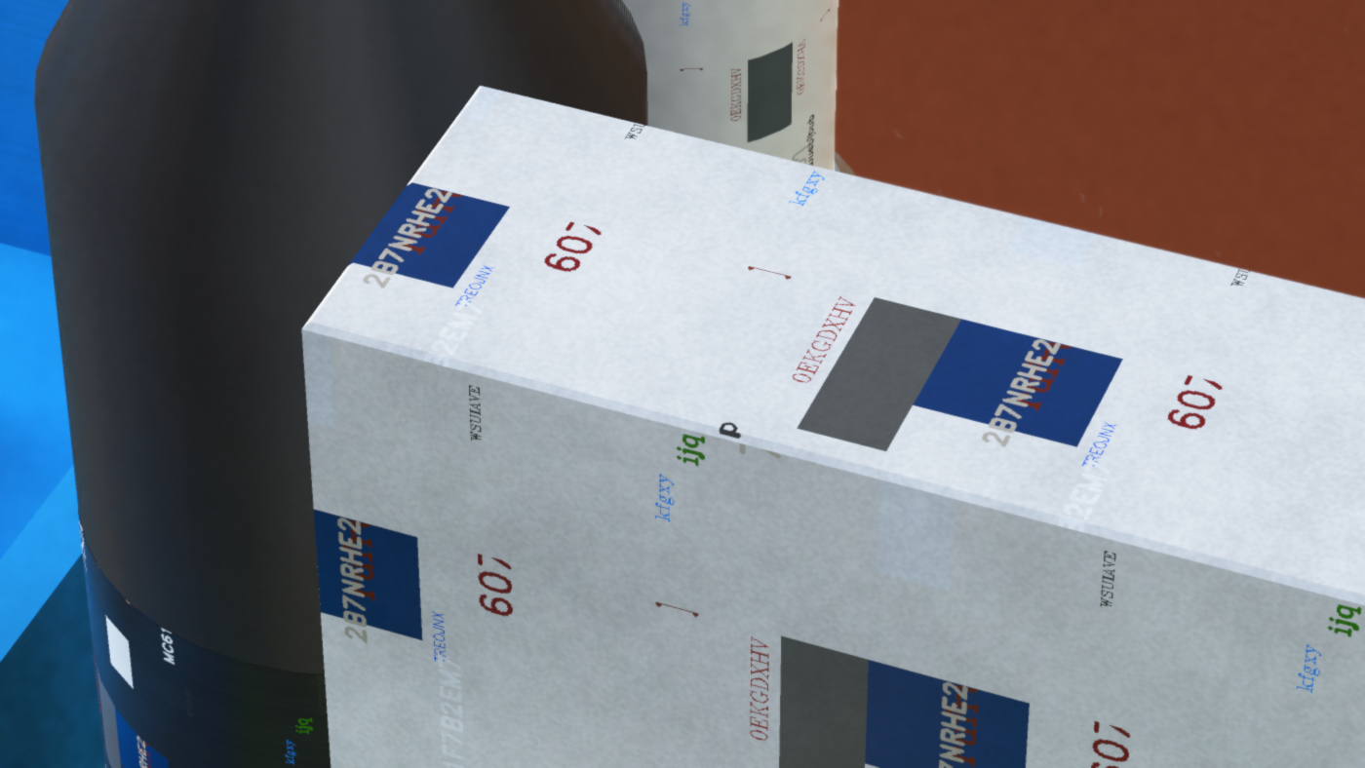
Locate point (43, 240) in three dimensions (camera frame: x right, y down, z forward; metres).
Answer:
(-0.136, -0.031, 1.032)

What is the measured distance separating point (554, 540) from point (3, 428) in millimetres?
416

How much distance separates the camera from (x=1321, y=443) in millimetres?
570

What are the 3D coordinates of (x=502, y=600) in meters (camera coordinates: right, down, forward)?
(-0.022, 0.027, 0.603)

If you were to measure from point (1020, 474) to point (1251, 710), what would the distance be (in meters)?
0.039

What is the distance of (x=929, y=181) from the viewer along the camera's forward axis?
8.168ft

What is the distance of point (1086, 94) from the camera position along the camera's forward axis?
2547 mm

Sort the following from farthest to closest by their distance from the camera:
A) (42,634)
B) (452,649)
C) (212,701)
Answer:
(42,634) > (212,701) > (452,649)

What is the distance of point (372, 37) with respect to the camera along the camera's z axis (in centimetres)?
65.8

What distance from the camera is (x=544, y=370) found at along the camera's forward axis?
58.0 cm

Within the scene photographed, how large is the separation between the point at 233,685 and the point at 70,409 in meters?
0.048

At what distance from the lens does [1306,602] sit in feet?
1.813

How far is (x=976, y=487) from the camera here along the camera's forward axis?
56.4 centimetres

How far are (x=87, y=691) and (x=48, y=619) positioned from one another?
0.092 feet

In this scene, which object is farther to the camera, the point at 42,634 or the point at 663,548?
the point at 42,634

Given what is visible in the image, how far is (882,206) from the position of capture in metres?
0.605

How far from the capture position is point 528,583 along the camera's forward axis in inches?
23.61

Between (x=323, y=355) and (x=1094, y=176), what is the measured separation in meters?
1.923

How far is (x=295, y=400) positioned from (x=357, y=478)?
82 mm

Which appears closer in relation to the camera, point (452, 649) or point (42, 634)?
point (452, 649)

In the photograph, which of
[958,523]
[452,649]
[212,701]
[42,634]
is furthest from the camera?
[42,634]

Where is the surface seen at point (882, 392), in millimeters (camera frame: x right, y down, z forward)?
(24, 1, 577)
